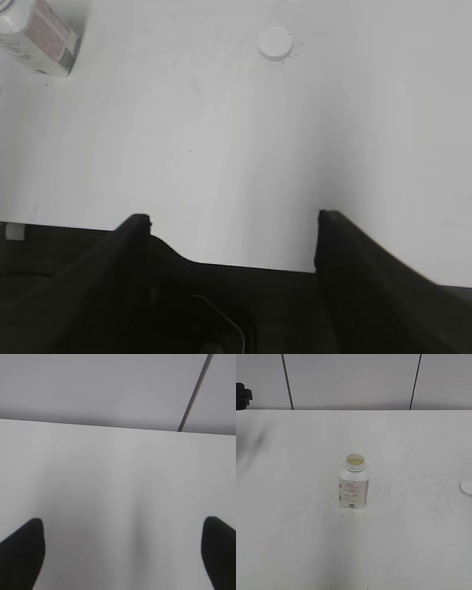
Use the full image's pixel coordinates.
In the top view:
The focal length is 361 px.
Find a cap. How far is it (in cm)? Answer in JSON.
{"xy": [275, 41], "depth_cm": 42.1}
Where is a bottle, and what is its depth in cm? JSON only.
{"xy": [40, 35], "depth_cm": 37.4}
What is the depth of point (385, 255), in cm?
9.0
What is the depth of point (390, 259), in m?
0.088
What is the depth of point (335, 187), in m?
0.382
